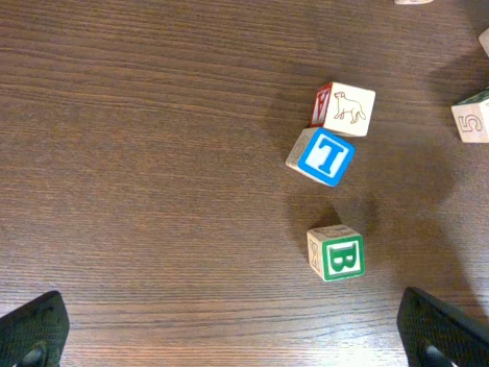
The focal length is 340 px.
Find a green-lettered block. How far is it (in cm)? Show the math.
Position in the image: (335, 243)
Edges: (332, 226), (340, 278)
Apparent size = √((340 - 332)² + (278 - 226)²) = 53 px
Real size ≈ 3.7 cm
Depth = focal length × real size / apparent size = 340 × 3.7 / 53 = 23.7 cm
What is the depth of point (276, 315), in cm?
26.7
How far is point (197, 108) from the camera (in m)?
0.24
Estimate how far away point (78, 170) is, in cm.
23.7
